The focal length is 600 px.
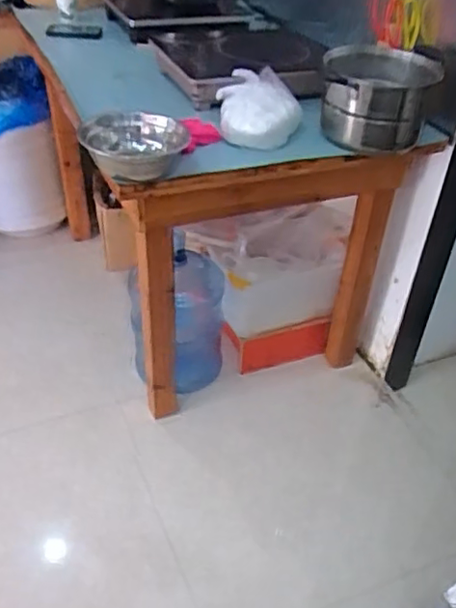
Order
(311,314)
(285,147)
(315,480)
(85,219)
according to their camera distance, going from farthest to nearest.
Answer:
(85,219), (311,314), (315,480), (285,147)

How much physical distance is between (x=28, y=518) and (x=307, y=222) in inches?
46.64

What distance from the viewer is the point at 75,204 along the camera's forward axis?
2424mm

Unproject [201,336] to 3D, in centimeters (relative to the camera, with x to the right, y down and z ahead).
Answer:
(-8.0, 10.4, 183.3)

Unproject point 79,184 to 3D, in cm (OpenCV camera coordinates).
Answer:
(-54.4, -42.7, 232.1)

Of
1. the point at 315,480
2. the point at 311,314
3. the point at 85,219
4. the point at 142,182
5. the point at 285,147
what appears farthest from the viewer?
the point at 85,219

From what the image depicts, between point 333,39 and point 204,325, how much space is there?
3.186ft

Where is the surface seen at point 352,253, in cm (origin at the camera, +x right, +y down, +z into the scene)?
(35.9, -13.9, 172.9)

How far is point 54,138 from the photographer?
7.319 ft

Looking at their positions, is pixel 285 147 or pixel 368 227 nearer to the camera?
pixel 285 147

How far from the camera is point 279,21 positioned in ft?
7.01

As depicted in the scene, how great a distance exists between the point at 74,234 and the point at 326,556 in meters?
1.69

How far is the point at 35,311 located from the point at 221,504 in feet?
3.66

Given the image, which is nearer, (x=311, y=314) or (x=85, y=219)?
(x=311, y=314)

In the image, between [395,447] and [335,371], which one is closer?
[395,447]

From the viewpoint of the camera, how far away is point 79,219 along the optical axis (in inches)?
97.72

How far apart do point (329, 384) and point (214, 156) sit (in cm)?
87.6

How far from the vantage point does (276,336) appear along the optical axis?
1913mm

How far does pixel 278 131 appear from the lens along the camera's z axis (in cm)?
138.0

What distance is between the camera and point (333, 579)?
137.6 cm

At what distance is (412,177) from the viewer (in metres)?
1.59

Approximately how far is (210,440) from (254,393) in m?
0.24

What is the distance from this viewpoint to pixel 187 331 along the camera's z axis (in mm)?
1832
